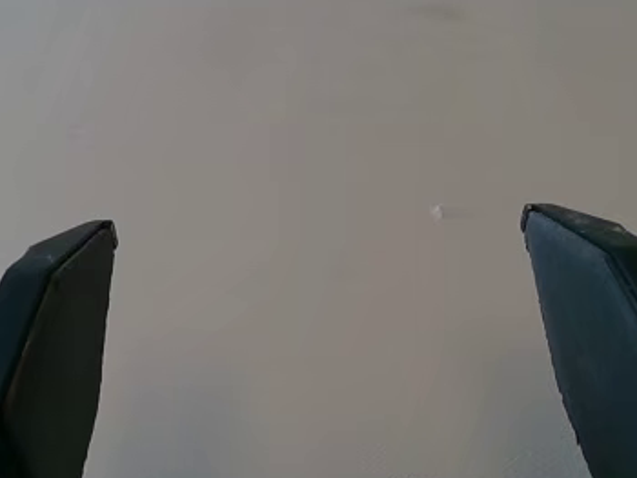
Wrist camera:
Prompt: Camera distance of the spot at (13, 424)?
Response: Roughly 8.0 centimeters

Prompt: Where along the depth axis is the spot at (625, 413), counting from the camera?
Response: Roughly 9.2 centimeters

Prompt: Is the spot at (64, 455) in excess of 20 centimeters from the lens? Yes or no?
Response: No

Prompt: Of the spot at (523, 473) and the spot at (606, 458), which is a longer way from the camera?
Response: The spot at (523, 473)

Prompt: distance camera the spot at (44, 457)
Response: Roughly 8.8 centimeters

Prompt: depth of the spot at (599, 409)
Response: Roughly 9.9 centimeters

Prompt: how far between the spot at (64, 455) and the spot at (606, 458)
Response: Roughly 7.1 centimeters

